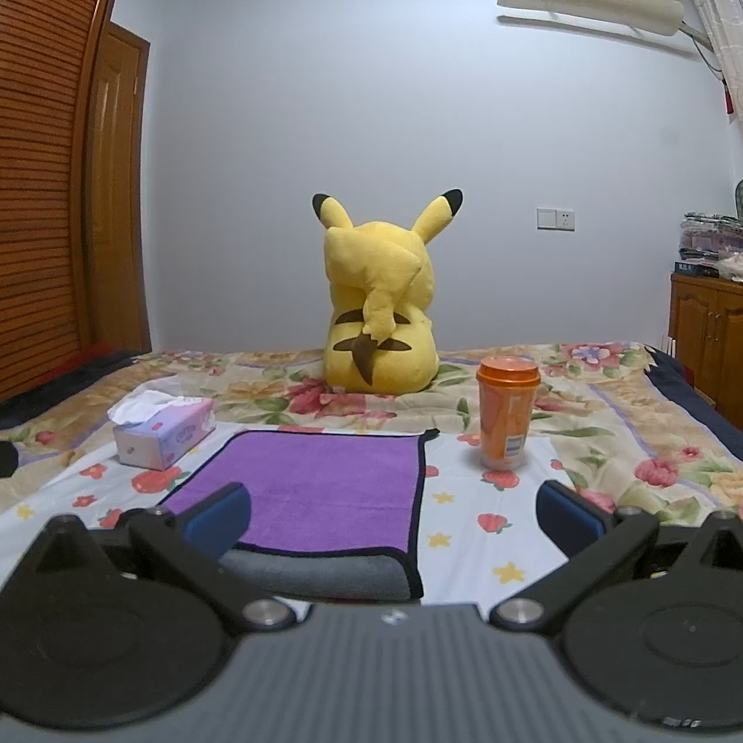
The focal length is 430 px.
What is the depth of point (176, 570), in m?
0.06
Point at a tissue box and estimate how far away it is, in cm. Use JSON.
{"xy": [151, 444], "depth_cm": 51.4}
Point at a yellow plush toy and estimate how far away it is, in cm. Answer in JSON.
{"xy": [379, 268], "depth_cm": 79.7}
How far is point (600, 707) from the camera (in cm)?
3.5
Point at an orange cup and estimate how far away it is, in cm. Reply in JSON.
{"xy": [508, 381], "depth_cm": 50.3}
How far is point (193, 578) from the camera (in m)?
0.06
